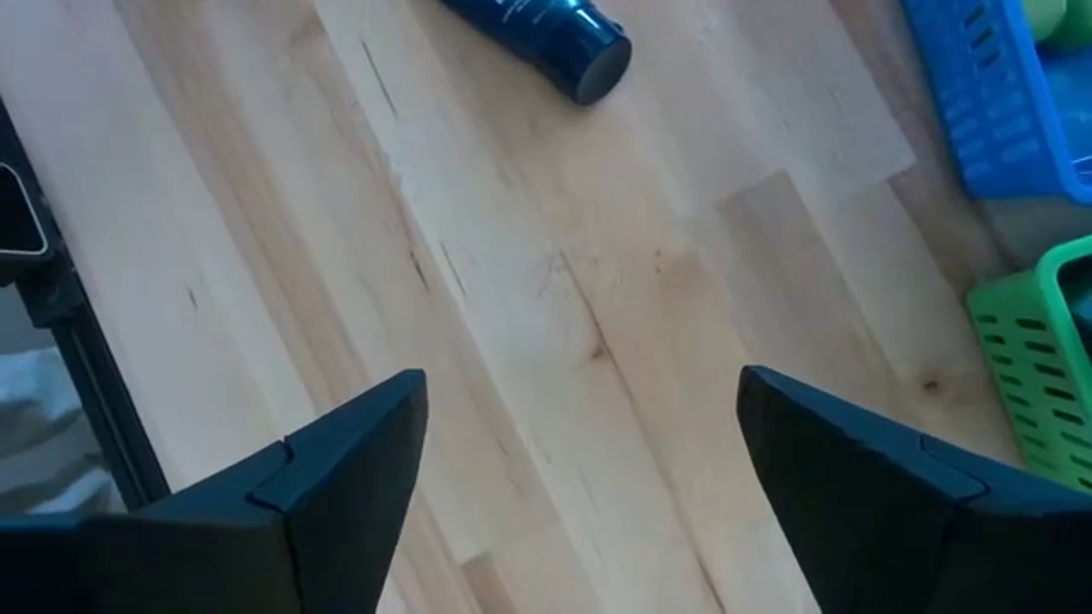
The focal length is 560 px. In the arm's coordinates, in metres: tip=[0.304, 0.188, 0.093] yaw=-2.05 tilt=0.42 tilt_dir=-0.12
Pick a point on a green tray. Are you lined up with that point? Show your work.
Green tray: pixel (1036, 357)
Spot straight below the gripper: (617, 364)
Offset right in the picture ≈ 0.123 m
Offset up in the picture ≈ 0.005 m
Picture right, in the arm's axes = (cos(yaw), sin(yaw)) = (cos(-2.05), sin(-2.05)) = (-0.461, -0.887)
Picture up, in the arm's axes = (-sin(yaw), cos(yaw)) = (0.887, -0.461)
Move = offset right × picture right + offset up × picture up = 0.123 × (-0.461, -0.887) + 0.005 × (0.887, -0.461) = (-0.052, -0.111) m
Goal = tip + move = (0.304, 0.188) + (-0.052, -0.111) = (0.252, 0.077) m
Distance to move = √((-0.052)² + (-0.111)²) = 0.123 m
Lined up (within 0.02 m)? 0.123 ≥ 0.02, so no
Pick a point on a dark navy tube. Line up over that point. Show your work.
Dark navy tube: pixel (555, 33)
Spot straight below the gripper: (617, 364)
Offset right in the picture ≈ -0.019 m
Offset up in the picture ≈ 0.117 m
Picture right, in the arm's axes = (cos(yaw), sin(yaw)) = (cos(-2.05), sin(-2.05)) = (-0.461, -0.887)
Picture up, in the arm's axes = (-sin(yaw), cos(yaw)) = (0.887, -0.461)
Move = offset right × picture right + offset up × picture up = -0.019 × (-0.461, -0.887) + 0.117 × (0.887, -0.461) = (0.113, -0.037) m
Goal = tip + move = (0.304, 0.188) + (0.113, -0.037) = (0.417, 0.151) m
Distance to move = √(0.113² + (-0.037)²) = 0.119 m
Lined up already (within 0.02 m)? 0.119 ≥ 0.02, so no
